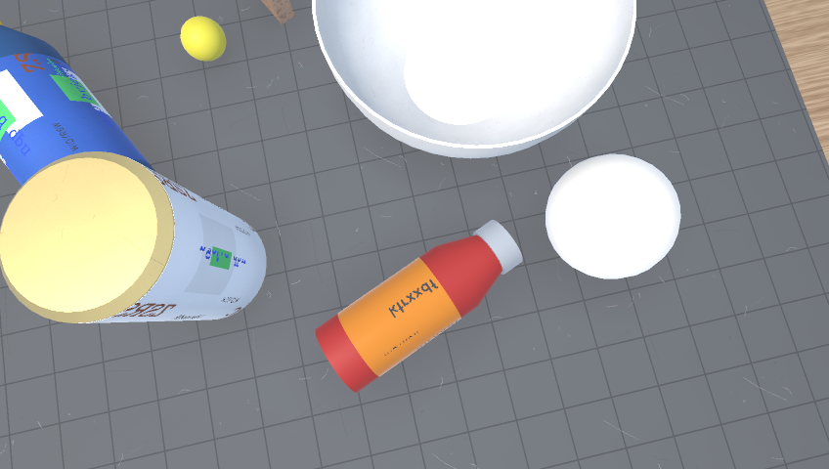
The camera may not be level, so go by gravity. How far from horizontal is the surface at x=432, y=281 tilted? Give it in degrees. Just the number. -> 12
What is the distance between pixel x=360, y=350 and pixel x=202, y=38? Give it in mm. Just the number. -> 216
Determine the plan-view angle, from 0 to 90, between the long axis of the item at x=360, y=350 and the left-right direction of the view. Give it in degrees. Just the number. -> 35
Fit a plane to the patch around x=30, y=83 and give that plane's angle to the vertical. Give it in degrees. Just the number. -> 60
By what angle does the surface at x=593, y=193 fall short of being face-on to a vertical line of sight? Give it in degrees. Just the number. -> 36
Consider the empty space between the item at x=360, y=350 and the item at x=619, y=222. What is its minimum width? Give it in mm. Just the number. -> 19
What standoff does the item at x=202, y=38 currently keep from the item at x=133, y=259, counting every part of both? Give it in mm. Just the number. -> 101
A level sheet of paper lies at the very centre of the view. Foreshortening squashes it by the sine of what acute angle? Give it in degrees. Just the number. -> 80
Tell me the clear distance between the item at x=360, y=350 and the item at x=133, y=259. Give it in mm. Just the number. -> 45
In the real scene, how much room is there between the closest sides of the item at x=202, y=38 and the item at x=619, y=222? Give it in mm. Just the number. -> 228
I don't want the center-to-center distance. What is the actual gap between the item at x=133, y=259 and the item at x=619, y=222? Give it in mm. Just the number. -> 167
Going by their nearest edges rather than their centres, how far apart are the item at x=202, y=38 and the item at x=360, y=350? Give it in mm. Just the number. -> 184
